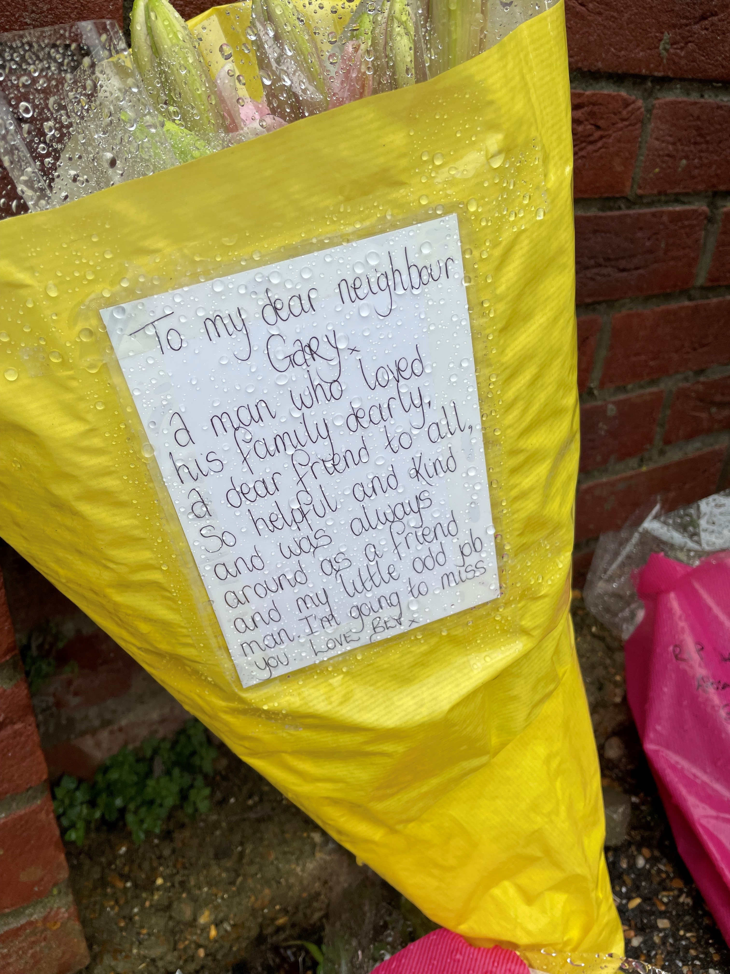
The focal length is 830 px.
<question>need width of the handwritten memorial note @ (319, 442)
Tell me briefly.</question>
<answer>Approximately 127 mm.</answer>
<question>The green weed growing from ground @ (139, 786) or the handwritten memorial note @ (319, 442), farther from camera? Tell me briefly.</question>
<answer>Looks like the green weed growing from ground.</answer>
